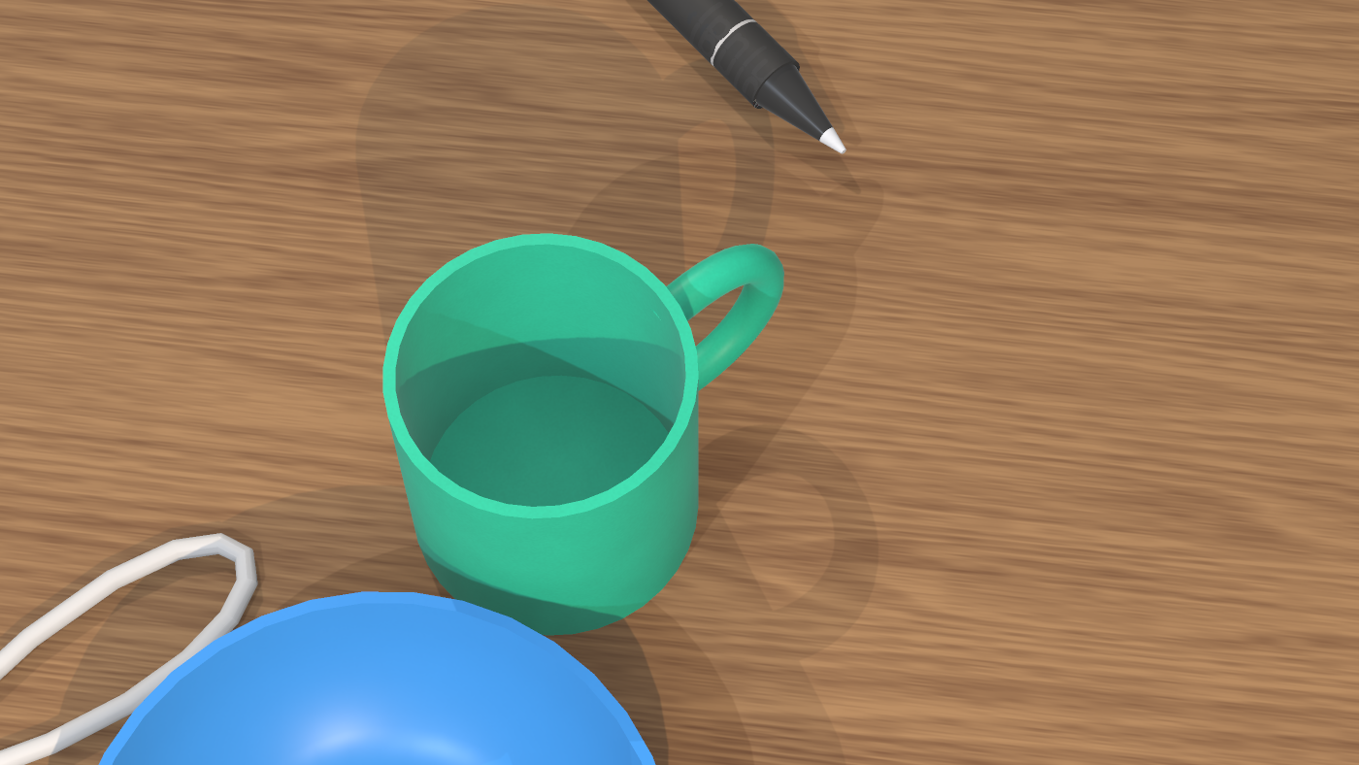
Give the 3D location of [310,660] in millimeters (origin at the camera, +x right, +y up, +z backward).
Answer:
(-91, -68, -696)

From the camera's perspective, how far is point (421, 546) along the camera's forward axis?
0.73 metres

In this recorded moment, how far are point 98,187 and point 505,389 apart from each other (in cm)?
13.1

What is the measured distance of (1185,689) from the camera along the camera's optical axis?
717 mm

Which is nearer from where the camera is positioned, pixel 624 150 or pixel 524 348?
pixel 524 348

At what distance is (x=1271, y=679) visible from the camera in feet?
2.35

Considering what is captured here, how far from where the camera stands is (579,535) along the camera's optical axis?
2.186 feet

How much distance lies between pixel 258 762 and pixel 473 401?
4.43 inches

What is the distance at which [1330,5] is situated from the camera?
2.638 feet

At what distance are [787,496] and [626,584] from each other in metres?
0.06

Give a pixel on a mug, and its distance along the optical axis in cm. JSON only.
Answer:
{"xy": [561, 419], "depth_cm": 74.6}

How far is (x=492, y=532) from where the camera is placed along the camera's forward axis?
66.6 cm

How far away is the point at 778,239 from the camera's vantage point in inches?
30.43

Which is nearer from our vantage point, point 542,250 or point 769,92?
point 542,250

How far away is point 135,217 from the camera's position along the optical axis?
0.78m

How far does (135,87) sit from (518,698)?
8.68 inches

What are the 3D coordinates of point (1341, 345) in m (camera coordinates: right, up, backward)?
(0.177, 0.010, -0.758)

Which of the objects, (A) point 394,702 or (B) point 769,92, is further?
(B) point 769,92
